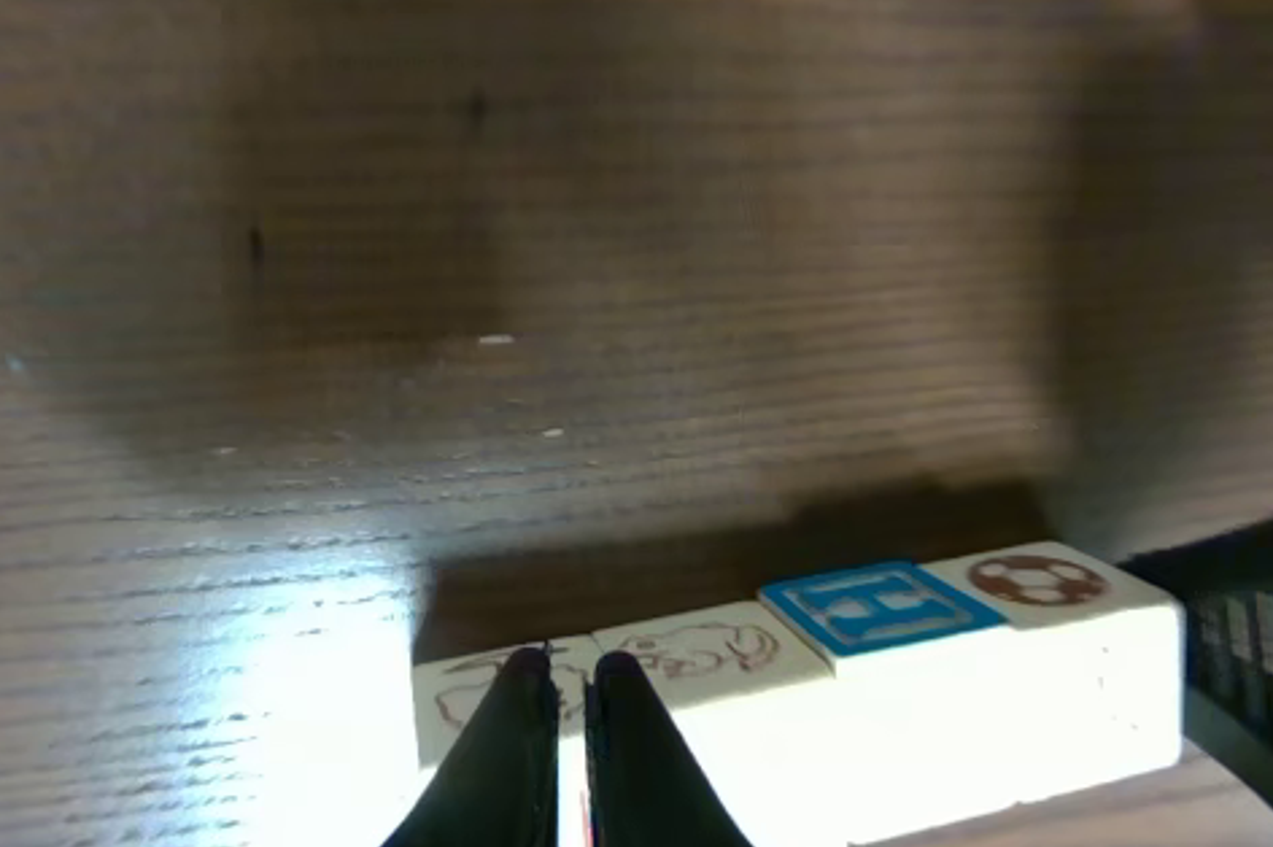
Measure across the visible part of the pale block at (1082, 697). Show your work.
Actual size ≈ 3.9 cm
Endpoints: (1042, 543), (1104, 781)
Size in pixels = √((1104 - 1042)² + (781 - 543)²) = 246 px
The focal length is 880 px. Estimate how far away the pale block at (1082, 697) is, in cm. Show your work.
Depth = focal length · actual size / size in pixels = 880 · 3.9 / 246 = 14.0 cm
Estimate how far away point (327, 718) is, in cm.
14.1
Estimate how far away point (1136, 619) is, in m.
0.13
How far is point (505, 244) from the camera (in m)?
0.14
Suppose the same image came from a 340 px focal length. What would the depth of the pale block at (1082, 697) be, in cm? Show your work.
Depth = focal length · actual size / size in pixels = 340 · 3.9 / 246 = 5.4 cm
